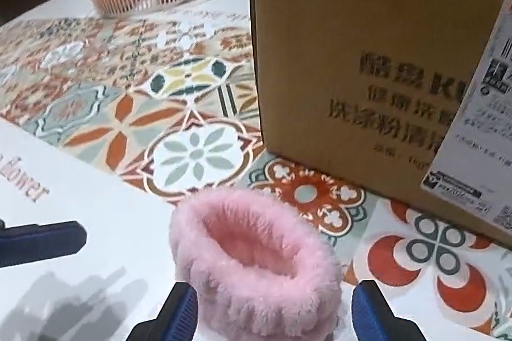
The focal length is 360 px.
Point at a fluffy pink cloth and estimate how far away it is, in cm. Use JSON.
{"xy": [266, 278], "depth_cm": 13.1}
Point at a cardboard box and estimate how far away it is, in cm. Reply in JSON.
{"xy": [448, 80], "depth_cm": 14.6}
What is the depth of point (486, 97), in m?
0.140
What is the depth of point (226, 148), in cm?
26.4
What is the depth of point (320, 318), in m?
0.134
